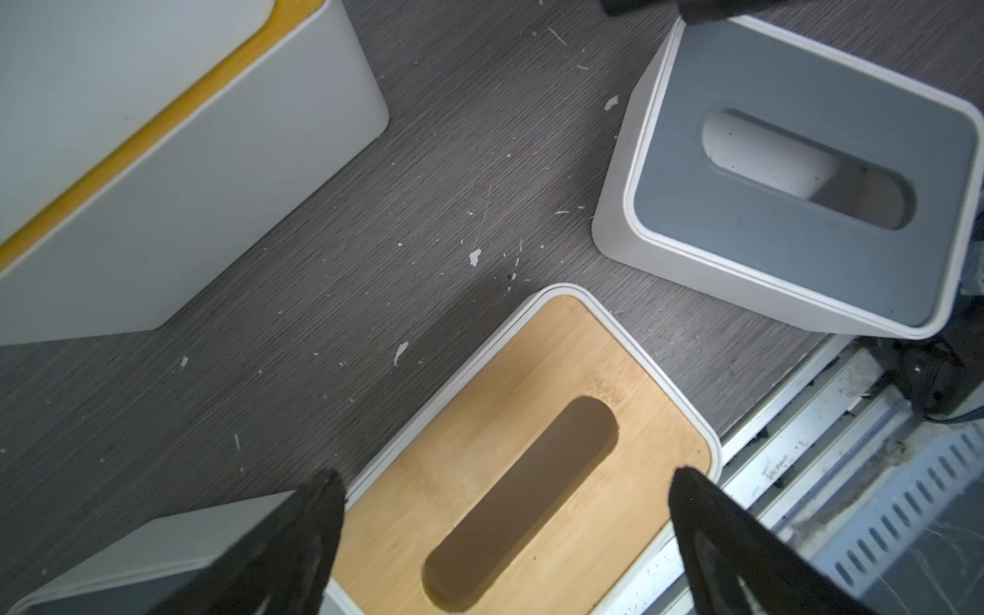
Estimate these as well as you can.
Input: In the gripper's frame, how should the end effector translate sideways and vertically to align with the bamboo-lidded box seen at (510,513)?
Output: right 0.4 centimetres and down 6.7 centimetres
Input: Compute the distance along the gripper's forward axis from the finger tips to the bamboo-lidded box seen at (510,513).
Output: about 3.7 centimetres
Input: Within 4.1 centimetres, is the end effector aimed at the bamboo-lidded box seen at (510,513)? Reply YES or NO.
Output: NO
